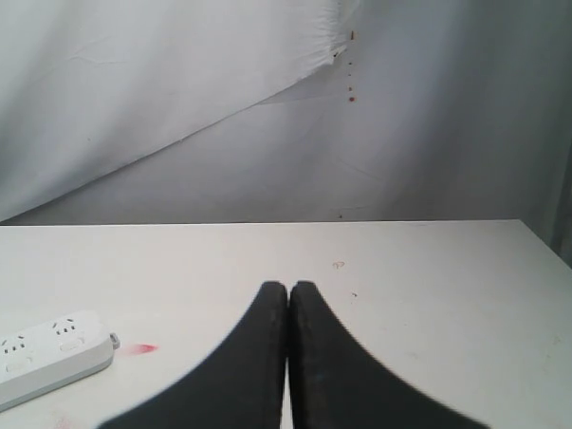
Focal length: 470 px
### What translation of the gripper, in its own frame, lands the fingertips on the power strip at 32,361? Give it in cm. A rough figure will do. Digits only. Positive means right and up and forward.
[-21, -19, 23]

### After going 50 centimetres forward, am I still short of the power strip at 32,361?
No

